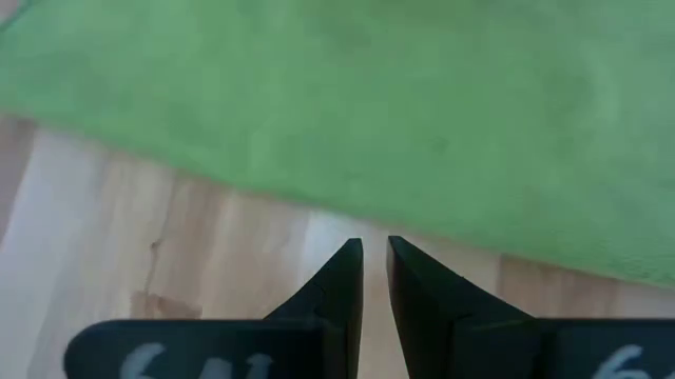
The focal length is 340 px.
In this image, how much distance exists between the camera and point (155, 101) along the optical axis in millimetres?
199

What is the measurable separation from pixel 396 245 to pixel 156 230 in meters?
0.145

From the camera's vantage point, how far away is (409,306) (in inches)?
3.16

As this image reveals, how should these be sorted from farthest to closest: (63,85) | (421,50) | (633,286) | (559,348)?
(63,85) → (421,50) → (633,286) → (559,348)

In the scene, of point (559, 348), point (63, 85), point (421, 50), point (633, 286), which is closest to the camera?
point (559, 348)

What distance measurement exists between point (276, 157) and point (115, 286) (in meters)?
0.112

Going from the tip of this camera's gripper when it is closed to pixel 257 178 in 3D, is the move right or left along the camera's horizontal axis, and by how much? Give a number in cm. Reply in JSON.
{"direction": "left", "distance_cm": 5.4}

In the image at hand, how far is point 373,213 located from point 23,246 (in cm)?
20.3

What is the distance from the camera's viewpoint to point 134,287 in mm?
181

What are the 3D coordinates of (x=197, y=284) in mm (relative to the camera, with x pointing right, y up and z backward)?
(-74, -47, -175)

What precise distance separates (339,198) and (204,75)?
0.357ft

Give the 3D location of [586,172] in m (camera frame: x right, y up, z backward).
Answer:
(0.113, 0.010, -0.156)

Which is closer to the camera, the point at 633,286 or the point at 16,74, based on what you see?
the point at 633,286

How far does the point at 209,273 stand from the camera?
0.176m

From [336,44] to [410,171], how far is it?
0.268ft

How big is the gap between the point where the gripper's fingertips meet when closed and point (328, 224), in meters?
0.063

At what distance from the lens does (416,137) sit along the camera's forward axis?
0.171m

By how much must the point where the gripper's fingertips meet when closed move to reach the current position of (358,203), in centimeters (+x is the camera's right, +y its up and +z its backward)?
(-0.1, 1.4, -6.0)

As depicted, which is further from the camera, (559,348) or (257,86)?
(257,86)

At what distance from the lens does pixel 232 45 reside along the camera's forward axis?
197 mm

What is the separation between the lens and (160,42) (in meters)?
0.206

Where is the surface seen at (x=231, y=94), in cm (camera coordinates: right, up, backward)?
(-6.1, 5.6, -19.2)

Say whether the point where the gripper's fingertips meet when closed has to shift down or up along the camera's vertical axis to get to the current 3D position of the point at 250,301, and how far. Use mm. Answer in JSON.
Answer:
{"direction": "down", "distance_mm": 35}

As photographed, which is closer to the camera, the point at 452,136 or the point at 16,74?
the point at 452,136

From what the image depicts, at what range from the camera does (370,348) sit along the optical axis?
0.515 feet

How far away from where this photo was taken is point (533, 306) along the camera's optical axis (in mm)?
150

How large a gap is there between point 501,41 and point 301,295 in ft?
0.555
